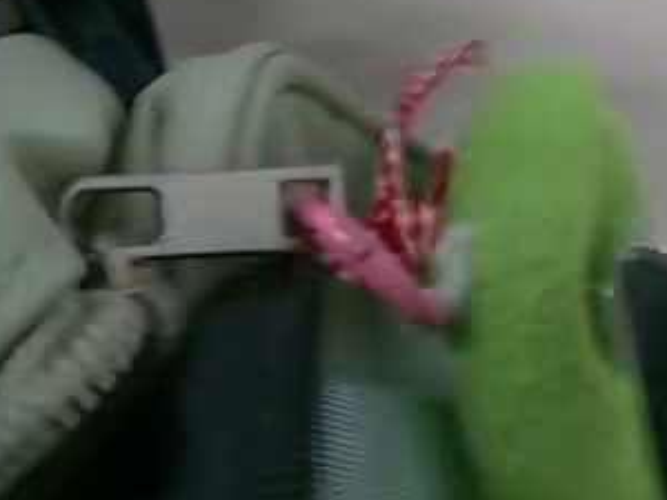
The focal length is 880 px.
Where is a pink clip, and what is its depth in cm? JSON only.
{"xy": [347, 243], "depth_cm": 8.6}
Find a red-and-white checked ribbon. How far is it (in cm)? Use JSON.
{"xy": [407, 221], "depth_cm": 10.0}
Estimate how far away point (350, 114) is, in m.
0.112
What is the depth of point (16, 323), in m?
0.072
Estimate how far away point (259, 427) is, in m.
0.062
